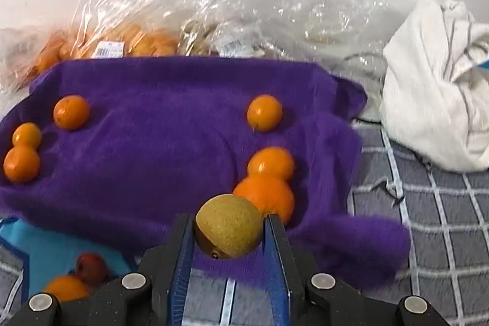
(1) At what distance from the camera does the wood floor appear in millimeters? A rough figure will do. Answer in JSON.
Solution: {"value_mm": null}
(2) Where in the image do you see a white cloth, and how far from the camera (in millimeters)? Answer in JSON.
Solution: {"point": [443, 94], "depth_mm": 209}
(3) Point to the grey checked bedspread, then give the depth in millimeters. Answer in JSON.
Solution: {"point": [447, 204], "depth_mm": 209}
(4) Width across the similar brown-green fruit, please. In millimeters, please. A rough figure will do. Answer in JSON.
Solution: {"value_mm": 23}
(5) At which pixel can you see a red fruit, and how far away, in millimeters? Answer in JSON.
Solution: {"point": [90, 265], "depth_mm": 187}
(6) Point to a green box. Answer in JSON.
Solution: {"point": null}
